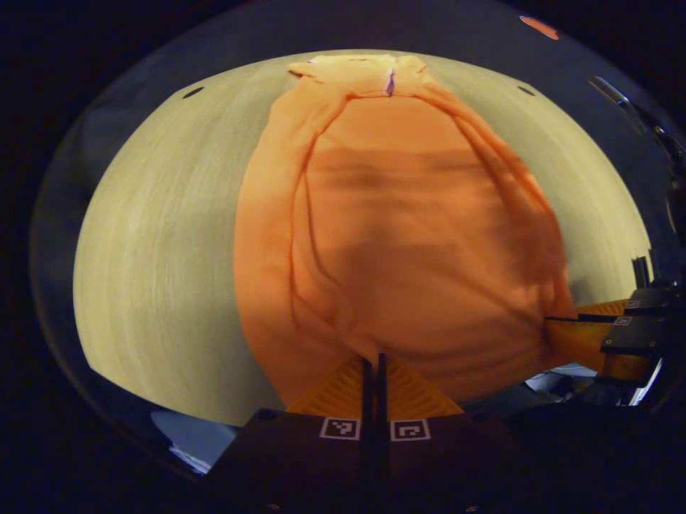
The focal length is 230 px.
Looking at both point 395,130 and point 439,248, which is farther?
point 395,130

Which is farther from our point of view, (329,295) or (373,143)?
(373,143)

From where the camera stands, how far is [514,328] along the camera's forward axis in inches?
5.48

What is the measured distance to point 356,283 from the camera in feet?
0.497

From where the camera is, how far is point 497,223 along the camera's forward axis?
16.4 cm

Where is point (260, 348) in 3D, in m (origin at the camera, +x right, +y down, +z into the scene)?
(-0.059, 0.070, 0.139)

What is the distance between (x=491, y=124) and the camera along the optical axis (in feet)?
0.651

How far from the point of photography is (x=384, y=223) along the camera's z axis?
16.4 cm

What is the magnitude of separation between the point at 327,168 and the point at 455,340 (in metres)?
0.184

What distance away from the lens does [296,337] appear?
0.140 metres

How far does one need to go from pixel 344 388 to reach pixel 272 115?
0.291 m

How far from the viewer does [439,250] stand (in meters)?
0.156

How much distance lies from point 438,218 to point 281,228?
11.9 cm

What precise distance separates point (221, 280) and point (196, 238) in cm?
5.3

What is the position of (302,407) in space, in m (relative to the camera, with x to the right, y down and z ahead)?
(-0.021, 0.075, 0.080)

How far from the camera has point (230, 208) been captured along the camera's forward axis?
0.578 feet

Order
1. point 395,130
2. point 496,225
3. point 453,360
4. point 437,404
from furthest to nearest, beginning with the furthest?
point 395,130 → point 496,225 → point 453,360 → point 437,404
